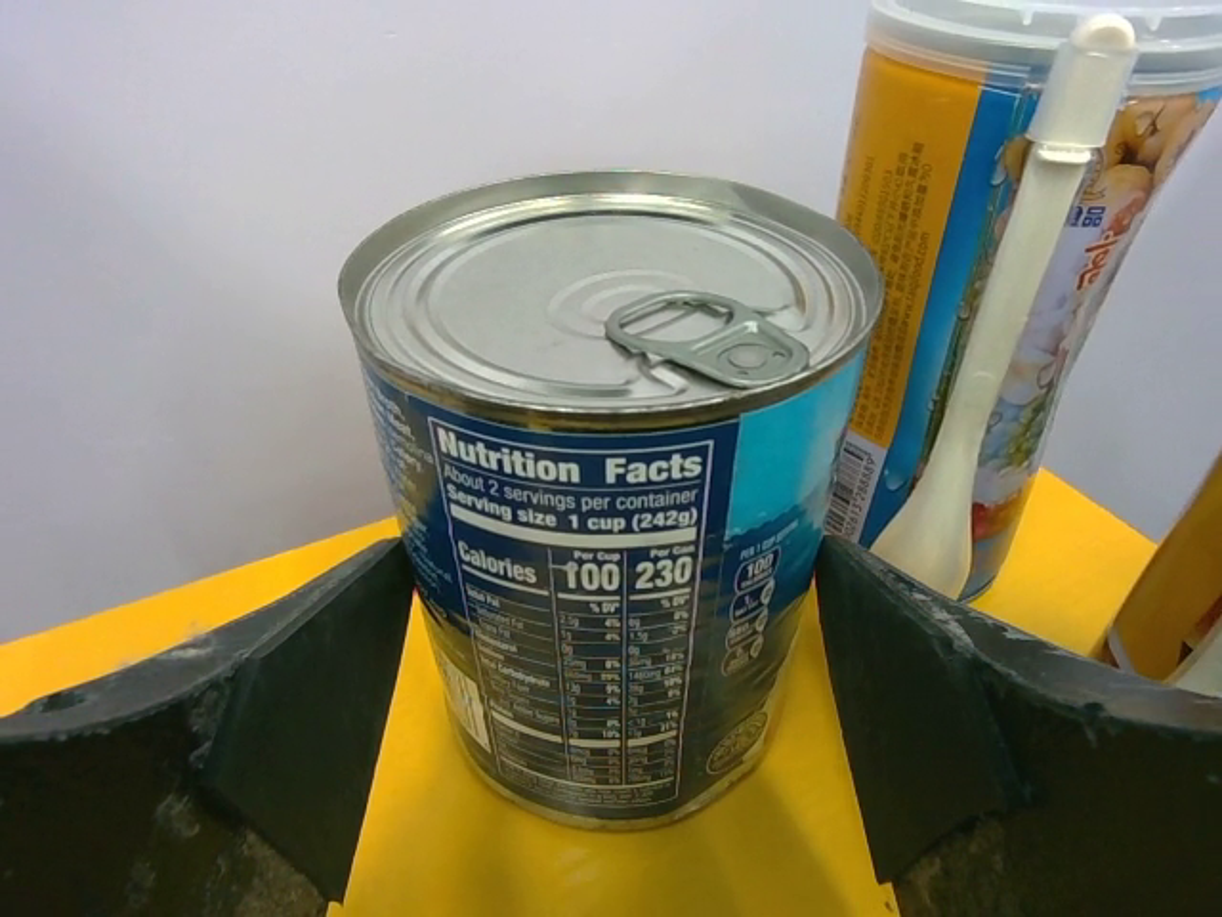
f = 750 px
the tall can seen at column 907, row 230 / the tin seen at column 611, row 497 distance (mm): 92
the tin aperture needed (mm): 70
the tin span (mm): 129
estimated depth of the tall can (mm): 146
